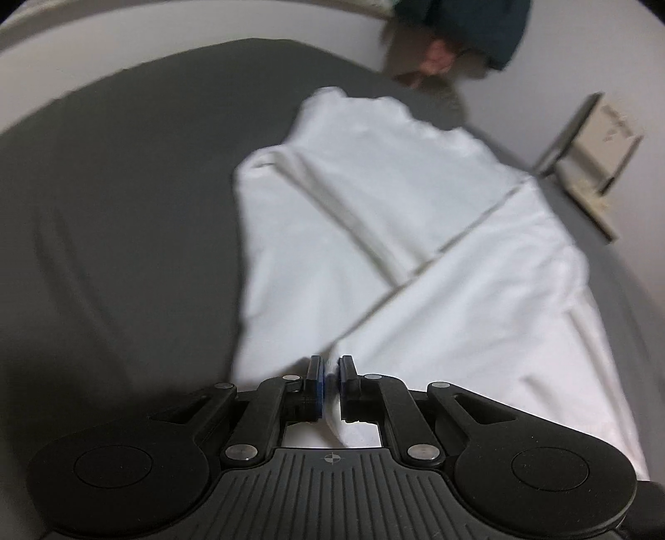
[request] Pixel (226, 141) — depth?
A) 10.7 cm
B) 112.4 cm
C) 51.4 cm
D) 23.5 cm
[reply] D) 23.5 cm
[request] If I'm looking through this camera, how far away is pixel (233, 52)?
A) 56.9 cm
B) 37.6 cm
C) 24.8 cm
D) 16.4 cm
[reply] B) 37.6 cm
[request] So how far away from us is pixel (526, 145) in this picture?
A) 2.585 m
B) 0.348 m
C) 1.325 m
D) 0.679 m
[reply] C) 1.325 m
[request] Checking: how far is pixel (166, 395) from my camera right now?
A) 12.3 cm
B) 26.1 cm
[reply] A) 12.3 cm
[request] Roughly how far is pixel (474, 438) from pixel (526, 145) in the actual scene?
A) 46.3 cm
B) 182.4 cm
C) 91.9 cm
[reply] B) 182.4 cm
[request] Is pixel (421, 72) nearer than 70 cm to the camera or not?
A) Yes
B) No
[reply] B) No
